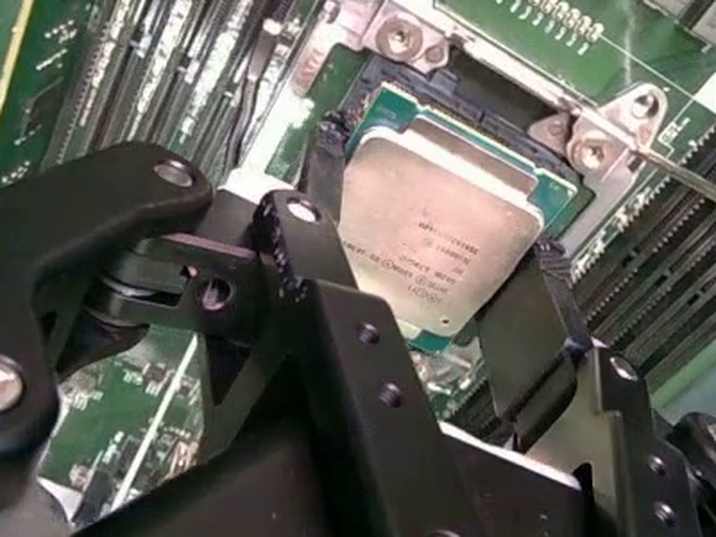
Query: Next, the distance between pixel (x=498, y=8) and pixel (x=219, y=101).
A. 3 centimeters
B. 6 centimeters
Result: B
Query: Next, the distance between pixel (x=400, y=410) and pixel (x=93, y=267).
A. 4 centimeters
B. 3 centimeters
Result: A
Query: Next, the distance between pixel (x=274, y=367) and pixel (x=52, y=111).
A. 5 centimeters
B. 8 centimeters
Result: B
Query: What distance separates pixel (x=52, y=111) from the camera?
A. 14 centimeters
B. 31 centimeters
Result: A
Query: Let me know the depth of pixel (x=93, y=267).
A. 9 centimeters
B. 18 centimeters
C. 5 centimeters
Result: A
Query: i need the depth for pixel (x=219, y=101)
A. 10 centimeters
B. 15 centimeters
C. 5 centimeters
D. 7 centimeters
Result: B
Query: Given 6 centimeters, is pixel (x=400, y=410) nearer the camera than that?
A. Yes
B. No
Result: B
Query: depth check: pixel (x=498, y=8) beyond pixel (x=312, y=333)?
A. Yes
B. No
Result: A
